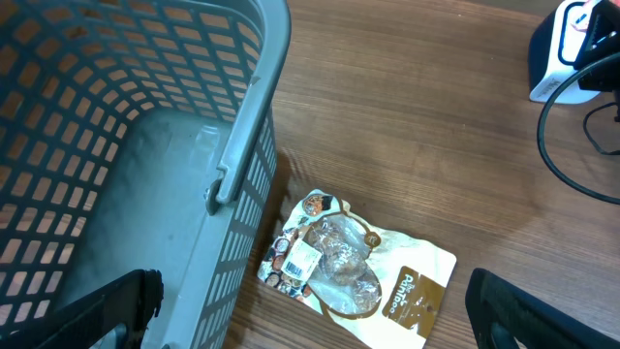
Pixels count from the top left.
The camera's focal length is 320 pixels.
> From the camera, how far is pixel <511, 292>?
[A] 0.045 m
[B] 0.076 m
B
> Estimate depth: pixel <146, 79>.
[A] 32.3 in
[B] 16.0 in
B
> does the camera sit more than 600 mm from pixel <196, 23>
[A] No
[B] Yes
A
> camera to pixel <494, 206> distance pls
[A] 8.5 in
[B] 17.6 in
B
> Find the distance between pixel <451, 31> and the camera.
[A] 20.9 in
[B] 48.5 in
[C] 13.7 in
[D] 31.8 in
A
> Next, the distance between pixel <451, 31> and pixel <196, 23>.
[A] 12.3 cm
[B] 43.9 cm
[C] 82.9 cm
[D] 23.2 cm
B
